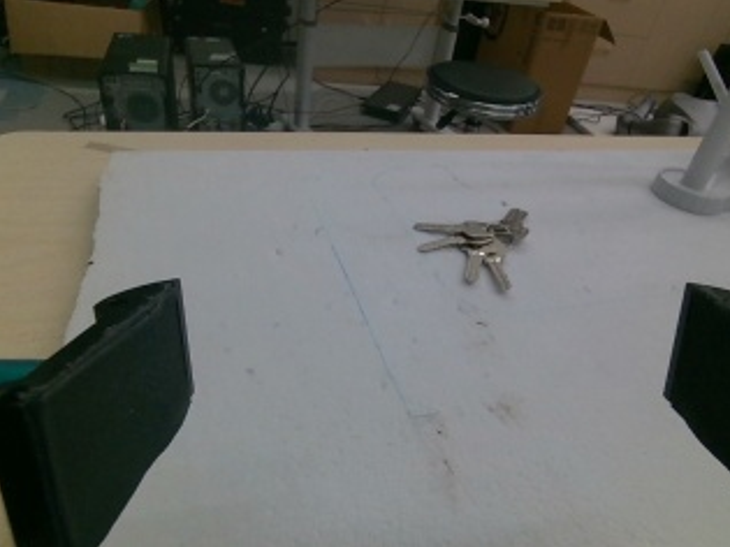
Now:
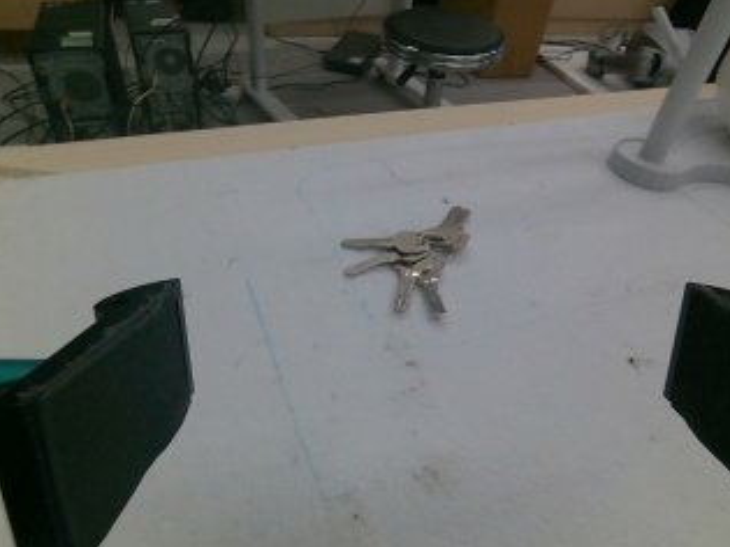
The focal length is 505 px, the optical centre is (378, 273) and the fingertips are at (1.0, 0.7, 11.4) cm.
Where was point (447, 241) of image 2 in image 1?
[509, 232]
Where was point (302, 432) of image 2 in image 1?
[388, 364]
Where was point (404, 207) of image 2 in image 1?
[467, 204]
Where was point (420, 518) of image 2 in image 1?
[496, 440]
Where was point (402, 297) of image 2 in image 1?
[470, 272]
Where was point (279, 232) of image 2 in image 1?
[358, 212]
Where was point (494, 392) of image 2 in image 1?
[557, 353]
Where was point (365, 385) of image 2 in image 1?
[441, 335]
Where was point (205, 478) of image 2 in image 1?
[305, 390]
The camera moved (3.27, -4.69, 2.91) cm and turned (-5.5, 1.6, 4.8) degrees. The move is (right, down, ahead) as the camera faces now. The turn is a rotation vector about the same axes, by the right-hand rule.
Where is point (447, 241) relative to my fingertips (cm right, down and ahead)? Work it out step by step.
Match in image 1: (509, 232)
Lens distortion: small
With the camera's turn undone = (509, 232) rotated by (5.5, -1.6, -4.8) degrees = (490, 173)
Disparity in y = 173 − 241 = -68 px
Pixels from centre = 173 − 273 = -100 px
Depth = (focal length × move down − pixels from centre × move ahead) ÷ disparity = (505 × (-4.69) − (-100) × 2.91) ÷ (-68) = (-2368.45 − (-291)) ÷ (-68) = -2077.45 ÷ (-68) = 30.6 cm
Right of the camera = (x − centre x) × depth ÷ focal length = (447 − 378) × 30.6 ÷ 505 = 4.2 cm
Down from the camera = (y − centre y) × depth ÷ focal length = (241 − 273) × 30.6 ÷ 505 = -1.9 cm
From the fingertips = (right, down, depth) − fingertips = (4.2, -1.9, 30.6) − (1.0, 0.7, 11.4) = (3.2, -2.6, 19.2) cm
If I closed now, would that point be between the fingertips? no
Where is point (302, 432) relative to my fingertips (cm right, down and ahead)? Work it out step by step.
Match in image 1: (388, 364)
Lens distortion: small
With the camera's turn undone = (388, 364) rotated by (5.5, -1.6, -4.8) degrees = (379, 314)
Disparity in y = 314 − 432 = -118 px
Pixels from centre = 314 − 273 = 41 px
Depth = (focal length × move down − pixels from centre × move ahead) ÷ disparity = (505 × (-4.69) − 41 × 2.91) ÷ (-118) = (-2368.45 − 119.31) ÷ (-118) = -2487.76 ÷ (-118) = 21.1 cm
Right of the camera = (x − centre x) × depth ÷ focal length = (302 − 378) × 21.1 ÷ 505 = -3.2 cm
Down from the camera = (y − centre y) × depth ÷ focal length = (432 − 273) × 21.1 ÷ 505 = 6.6 cm
From the fingertips = (right, down, depth) − fingertips = (-3.2, 6.6, 21.1) − (1.0, 0.7, 11.4) = (-4.2, 5.9, 9.7) cm
If I closed now, would that point be between the fingertips? no
